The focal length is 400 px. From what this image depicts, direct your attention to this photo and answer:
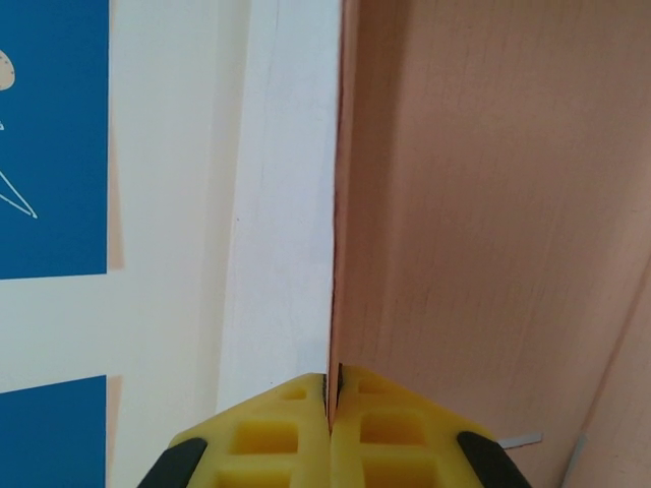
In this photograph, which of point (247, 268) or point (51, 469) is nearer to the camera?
point (247, 268)

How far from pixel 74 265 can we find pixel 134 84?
195 mm

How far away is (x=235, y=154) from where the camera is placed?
45.2 cm

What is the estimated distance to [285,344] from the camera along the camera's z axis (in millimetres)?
359

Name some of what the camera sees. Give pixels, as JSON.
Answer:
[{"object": "paper box", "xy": [489, 224]}]

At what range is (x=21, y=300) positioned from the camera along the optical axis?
1.299 ft

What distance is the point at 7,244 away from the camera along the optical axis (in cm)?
37.7

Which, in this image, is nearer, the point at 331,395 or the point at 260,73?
the point at 331,395

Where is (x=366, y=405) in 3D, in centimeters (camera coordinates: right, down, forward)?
(0.7, 3.0, 7.3)

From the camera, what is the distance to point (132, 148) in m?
0.409

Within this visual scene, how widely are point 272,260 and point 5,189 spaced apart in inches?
9.96

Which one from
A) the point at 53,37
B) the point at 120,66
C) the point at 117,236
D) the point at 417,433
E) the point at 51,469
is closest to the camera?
the point at 417,433

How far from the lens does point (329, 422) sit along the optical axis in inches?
2.68

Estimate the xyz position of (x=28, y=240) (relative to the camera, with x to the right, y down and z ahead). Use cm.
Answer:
(-28.9, -0.3, 38.4)

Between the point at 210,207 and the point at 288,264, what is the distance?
0.167 meters

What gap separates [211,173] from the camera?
18.04 inches

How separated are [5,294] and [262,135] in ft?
0.971

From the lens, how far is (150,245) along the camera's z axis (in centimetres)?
44.5
